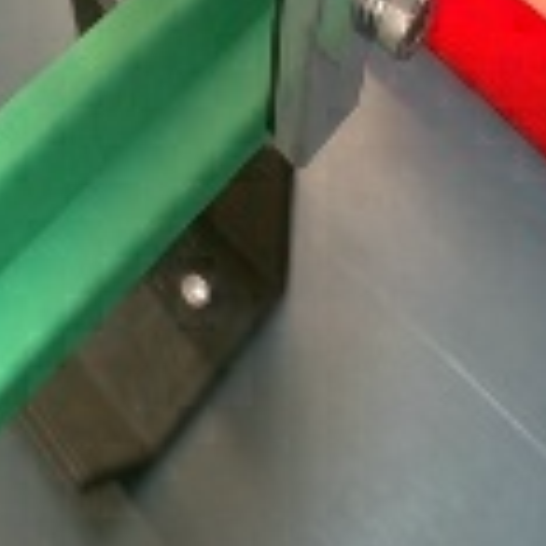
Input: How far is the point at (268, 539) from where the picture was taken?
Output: About 0.26 m.
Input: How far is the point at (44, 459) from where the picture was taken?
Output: About 0.27 m.
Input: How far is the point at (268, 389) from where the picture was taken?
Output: About 0.28 m.
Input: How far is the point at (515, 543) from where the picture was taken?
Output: About 0.26 m.
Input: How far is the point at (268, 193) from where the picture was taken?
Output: About 0.26 m.
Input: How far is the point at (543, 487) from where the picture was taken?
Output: About 0.27 m.
